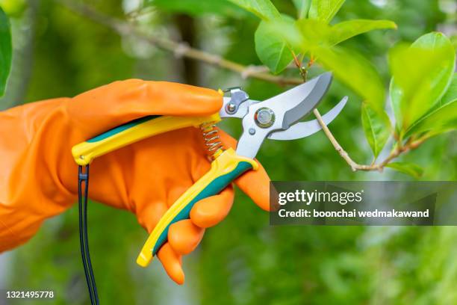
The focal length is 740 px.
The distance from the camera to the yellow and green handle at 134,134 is 19.8in.
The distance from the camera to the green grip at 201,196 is 19.9in.
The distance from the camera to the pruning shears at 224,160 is 19.9in.
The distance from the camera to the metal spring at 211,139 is 20.3in.
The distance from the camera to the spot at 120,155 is 21.7in.
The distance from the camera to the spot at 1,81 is 21.2in.
